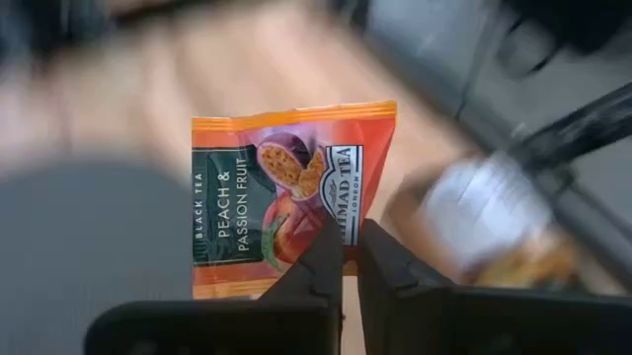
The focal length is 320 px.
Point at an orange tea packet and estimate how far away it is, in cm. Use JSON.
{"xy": [288, 164], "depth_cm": 11.1}
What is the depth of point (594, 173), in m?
1.385
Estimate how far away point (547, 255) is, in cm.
22.2
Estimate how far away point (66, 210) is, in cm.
29.7
